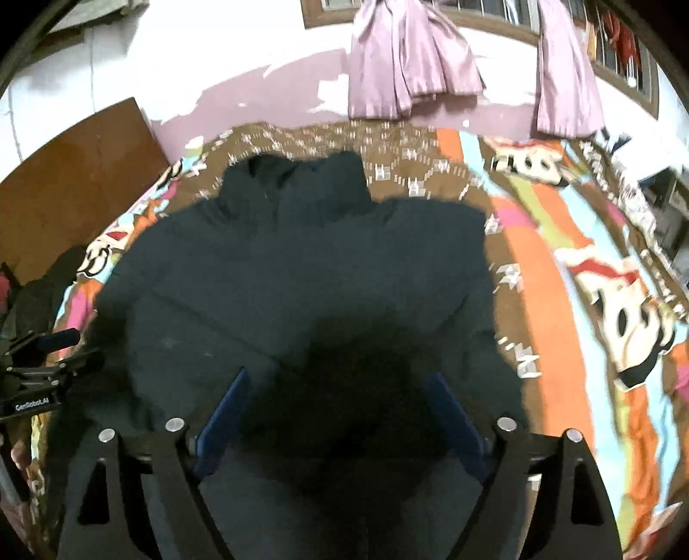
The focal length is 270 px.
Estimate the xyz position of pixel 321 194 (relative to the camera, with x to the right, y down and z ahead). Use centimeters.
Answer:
(-2.4, -13.7, 32.4)

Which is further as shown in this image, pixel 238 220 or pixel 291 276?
pixel 238 220

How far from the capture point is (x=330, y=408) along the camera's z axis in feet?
0.580

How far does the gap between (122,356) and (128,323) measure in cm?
4.5

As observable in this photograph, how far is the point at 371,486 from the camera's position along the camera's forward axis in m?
0.138

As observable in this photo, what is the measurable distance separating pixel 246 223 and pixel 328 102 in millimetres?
807

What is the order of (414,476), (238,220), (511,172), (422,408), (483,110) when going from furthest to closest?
1. (483,110)
2. (511,172)
3. (238,220)
4. (422,408)
5. (414,476)

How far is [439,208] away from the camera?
282 mm

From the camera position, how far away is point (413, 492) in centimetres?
13.1

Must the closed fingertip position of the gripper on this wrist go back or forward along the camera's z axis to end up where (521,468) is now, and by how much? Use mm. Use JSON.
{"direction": "back", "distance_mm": 81}

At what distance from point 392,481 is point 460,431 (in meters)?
0.096

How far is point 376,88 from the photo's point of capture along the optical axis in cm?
70.0

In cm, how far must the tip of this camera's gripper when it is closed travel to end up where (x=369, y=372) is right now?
6.8

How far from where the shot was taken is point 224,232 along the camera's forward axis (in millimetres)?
343

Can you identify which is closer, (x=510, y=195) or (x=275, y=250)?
(x=275, y=250)

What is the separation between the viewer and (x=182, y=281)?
283 mm

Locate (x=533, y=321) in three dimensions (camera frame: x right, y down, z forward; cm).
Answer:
(19.2, 2.1, 21.2)

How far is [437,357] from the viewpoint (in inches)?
7.47

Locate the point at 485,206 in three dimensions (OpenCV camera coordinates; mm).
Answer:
(207, -134, 323)

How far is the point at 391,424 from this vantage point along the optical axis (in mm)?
164

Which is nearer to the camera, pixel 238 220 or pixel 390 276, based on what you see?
pixel 390 276

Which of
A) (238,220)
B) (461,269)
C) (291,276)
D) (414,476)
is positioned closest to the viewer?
(414,476)

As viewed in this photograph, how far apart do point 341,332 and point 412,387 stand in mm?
76

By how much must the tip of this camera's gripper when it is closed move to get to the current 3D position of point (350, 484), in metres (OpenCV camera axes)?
(0.005, 0.082, 0.011)

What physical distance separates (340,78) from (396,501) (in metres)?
1.129

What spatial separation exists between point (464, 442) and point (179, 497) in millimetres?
84

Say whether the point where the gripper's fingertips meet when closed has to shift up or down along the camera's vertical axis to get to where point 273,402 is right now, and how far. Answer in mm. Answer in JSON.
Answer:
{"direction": "down", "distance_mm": 41}
